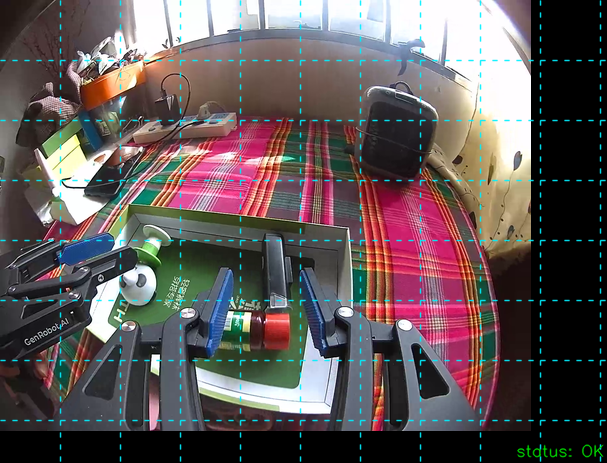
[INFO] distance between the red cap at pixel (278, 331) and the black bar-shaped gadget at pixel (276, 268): 4.9 cm
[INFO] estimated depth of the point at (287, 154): 30.9 cm
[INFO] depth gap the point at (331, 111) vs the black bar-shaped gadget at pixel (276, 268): 24.3 cm
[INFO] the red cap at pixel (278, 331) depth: 12.0 cm
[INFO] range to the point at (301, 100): 40.4 cm
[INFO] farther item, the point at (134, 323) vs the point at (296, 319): The point at (296, 319)
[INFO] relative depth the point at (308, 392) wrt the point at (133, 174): -18.4 cm
